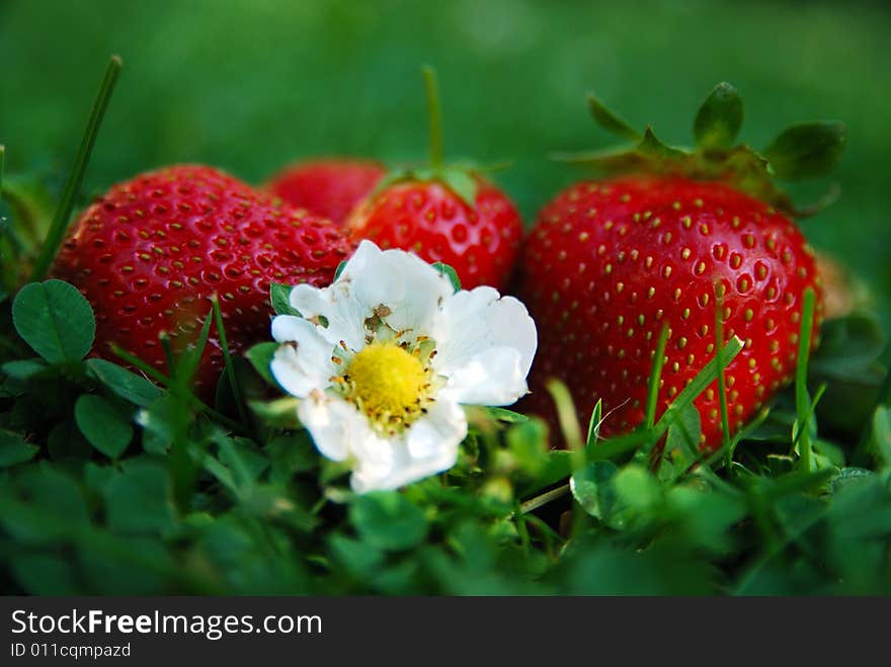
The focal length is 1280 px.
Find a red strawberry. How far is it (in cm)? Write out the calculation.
Pixel: (669, 278)
Edge pixels: (539, 409), (821, 127)
Size in the image = √((821 - 539)² + (409 - 127)²) = 399 px
Actual size ≈ 4.1 cm
Depth = focal length × actual size / size in the image = 1280 × 4.1 / 399 = 13.2 cm
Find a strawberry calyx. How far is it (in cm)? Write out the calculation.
Pixel: (724, 151)
Edge pixels: (552, 155), (837, 161)
Size in the image = √((837 - 552)² + (161 - 155)²) = 285 px
Actual size ≈ 3.0 cm
Depth = focal length × actual size / size in the image = 1280 × 3.0 / 285 = 13.5 cm
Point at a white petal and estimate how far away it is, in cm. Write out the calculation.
Pixel: (373, 294)
Edge pixels: (296, 308), (448, 281)
Size in the image = √((448 - 296)² + (308 - 281)²) = 154 px
Actual size ≈ 1.4 cm
Depth = focal length × actual size / size in the image = 1280 × 1.4 / 154 = 11.6 cm
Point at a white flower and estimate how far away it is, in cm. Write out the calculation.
Pixel: (397, 364)
Edge pixels: (284, 387), (535, 334)
Size in the image = √((535 - 284)² + (387 - 334)²) = 257 px
Actual size ≈ 2.3 cm
Depth = focal length × actual size / size in the image = 1280 × 2.3 / 257 = 11.5 cm
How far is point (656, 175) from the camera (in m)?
0.140
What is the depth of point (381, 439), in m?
0.109
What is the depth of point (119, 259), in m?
0.124
